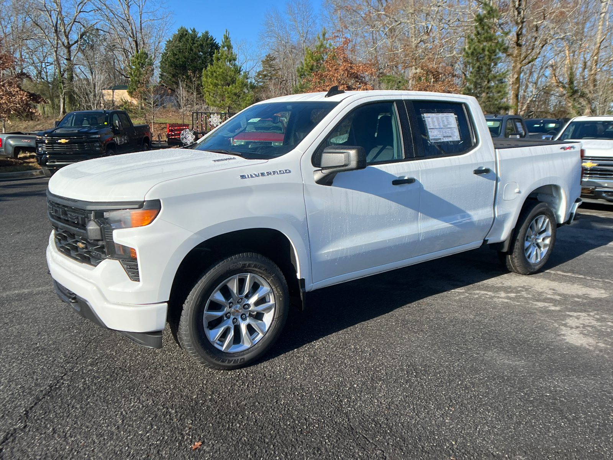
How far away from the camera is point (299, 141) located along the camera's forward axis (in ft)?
12.0

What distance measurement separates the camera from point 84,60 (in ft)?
132

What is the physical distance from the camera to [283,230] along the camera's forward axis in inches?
136

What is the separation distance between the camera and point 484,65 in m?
20.8

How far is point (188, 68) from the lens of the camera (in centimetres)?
4153

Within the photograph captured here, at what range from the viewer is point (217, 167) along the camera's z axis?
3.30 meters

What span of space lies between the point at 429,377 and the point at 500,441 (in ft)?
2.30

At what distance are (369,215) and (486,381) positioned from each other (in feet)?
4.79

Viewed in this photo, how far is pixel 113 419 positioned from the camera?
2.85 metres

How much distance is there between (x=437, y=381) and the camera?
10.8 ft

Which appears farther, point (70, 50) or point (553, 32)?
point (70, 50)

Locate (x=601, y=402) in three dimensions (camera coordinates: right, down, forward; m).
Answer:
(1.84, 1.07, 3.07)

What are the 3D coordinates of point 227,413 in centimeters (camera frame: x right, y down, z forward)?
(-47, 109, 293)

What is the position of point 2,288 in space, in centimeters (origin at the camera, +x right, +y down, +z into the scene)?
(-305, 58, 495)

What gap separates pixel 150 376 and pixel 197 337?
475 mm

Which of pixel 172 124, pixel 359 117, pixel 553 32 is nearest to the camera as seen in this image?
pixel 359 117

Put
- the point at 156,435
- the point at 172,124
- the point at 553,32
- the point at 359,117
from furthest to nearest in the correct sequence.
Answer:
the point at 172,124
the point at 553,32
the point at 359,117
the point at 156,435

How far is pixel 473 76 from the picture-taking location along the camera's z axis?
21156 mm

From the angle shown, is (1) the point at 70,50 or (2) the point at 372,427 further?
(1) the point at 70,50

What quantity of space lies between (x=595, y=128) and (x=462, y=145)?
7.38 meters

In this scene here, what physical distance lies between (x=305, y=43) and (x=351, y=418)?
4853 cm

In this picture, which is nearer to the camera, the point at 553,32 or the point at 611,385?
the point at 611,385

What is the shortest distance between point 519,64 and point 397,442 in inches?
875
